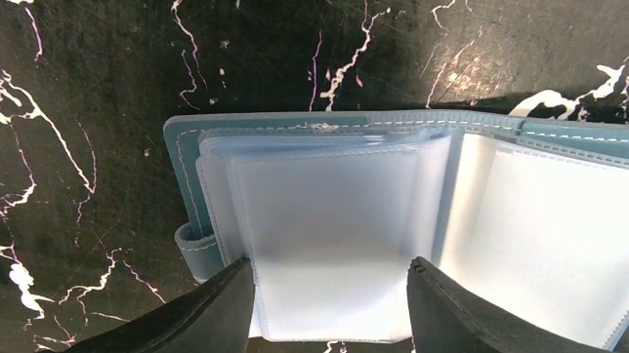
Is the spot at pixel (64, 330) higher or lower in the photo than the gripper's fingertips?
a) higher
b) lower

b

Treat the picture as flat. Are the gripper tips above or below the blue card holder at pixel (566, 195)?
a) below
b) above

a

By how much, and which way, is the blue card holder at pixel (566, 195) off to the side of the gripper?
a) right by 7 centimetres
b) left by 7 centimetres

a

